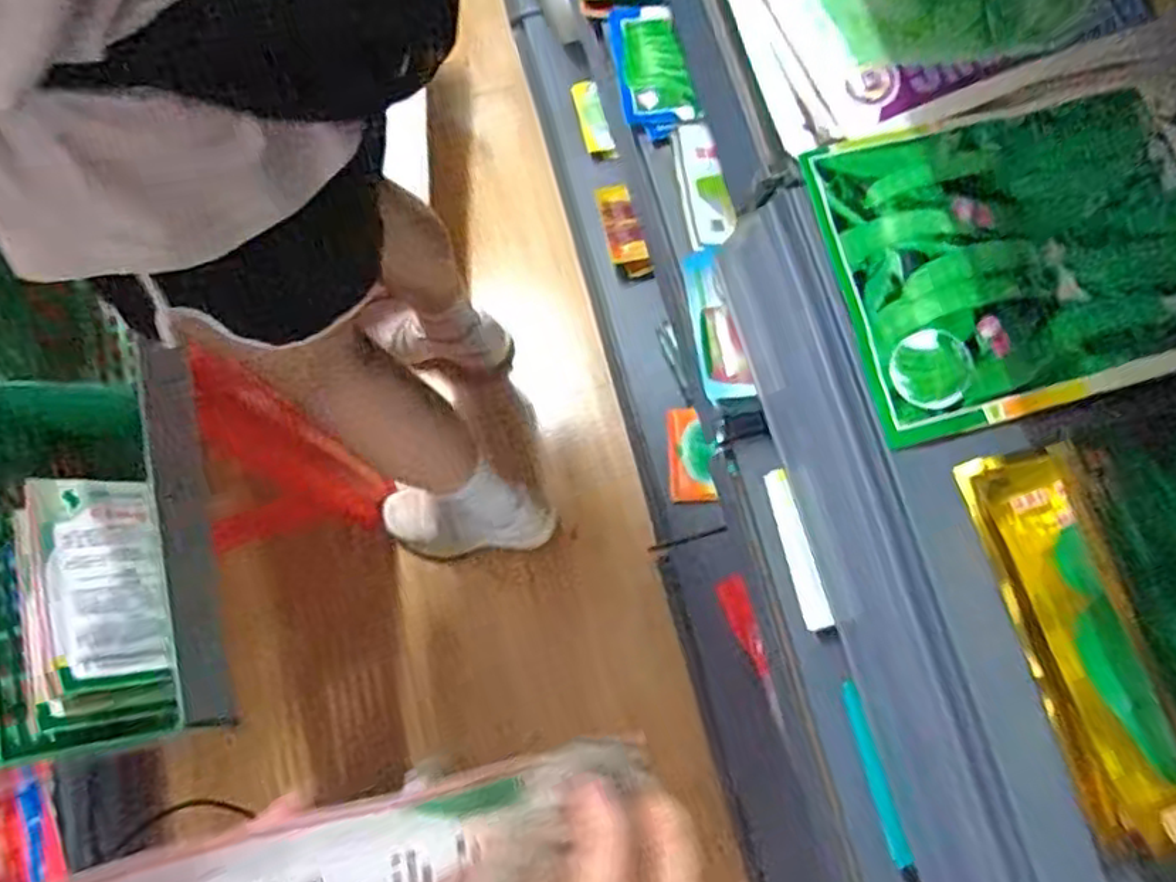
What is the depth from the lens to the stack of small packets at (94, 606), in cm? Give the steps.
Edge pixels: (76, 479), (96, 718)
True size parallel to the image plane: about 20.4 cm
Size in the image = sqrt((96 - 76)^2 + (718 - 479)^2) = 240 px
Focal length: about 830 px
Depth = focal length * true size / size in the image = 830 * 20.4 / 240 = 70.5 cm
